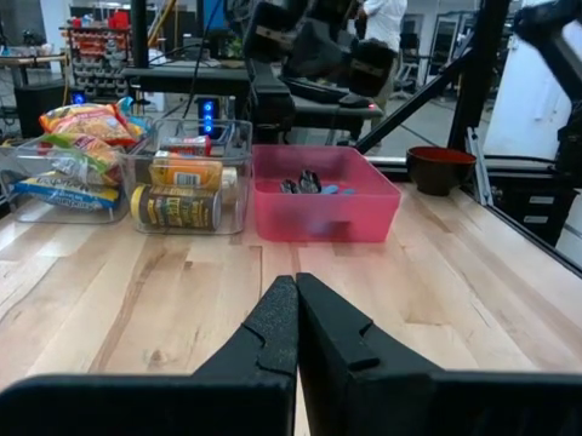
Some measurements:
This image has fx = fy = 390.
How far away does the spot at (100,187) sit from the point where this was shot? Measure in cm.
51.0cm
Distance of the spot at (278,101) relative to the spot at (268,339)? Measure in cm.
65.2cm
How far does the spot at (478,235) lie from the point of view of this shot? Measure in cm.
56.4cm
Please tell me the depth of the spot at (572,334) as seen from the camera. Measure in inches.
14.7in
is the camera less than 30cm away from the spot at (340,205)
no
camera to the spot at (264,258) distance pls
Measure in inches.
18.2in
